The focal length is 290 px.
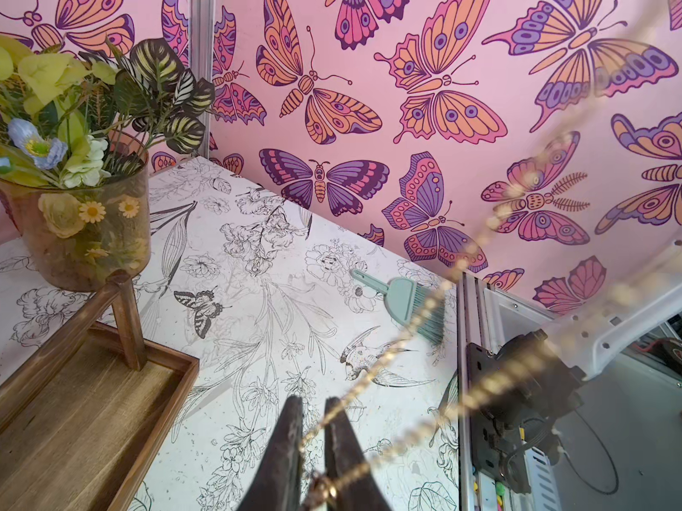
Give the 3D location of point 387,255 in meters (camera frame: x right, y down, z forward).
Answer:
(0.103, 0.000, 0.671)

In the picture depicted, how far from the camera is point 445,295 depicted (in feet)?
2.035

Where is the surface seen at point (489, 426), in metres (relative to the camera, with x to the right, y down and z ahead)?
(0.208, 0.228, 0.432)

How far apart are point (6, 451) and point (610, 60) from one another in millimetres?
876

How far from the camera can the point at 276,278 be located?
51.5 cm

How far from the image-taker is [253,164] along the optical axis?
29.17 inches

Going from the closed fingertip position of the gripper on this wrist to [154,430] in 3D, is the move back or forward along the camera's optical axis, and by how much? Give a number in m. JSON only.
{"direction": "forward", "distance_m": 0.176}

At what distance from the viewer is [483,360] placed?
20.49 inches

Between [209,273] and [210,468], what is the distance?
27.0cm

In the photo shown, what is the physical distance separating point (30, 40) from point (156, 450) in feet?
1.725

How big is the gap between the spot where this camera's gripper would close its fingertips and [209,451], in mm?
296

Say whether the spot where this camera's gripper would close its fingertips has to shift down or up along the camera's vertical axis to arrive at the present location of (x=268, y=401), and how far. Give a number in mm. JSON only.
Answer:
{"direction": "down", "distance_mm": 127}

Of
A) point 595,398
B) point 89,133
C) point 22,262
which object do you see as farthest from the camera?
point 595,398

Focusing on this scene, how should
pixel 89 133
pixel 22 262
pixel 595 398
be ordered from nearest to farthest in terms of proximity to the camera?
pixel 89 133
pixel 22 262
pixel 595 398

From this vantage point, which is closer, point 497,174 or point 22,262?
point 22,262

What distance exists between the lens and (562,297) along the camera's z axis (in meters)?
0.677

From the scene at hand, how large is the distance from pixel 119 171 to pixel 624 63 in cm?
75.0

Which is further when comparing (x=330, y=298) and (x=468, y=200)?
(x=468, y=200)

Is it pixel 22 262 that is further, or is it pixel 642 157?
pixel 642 157

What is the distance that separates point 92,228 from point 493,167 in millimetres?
664

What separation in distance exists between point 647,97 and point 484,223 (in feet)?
0.925

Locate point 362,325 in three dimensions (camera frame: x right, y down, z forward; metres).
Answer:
(0.035, 0.114, 0.503)

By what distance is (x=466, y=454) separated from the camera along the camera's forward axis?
0.402 metres

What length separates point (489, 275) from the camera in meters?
0.704

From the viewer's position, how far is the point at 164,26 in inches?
20.74

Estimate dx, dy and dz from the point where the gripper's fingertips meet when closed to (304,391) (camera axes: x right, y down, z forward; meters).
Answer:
(-0.043, 0.124, 0.294)

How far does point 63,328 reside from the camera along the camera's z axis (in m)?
0.202
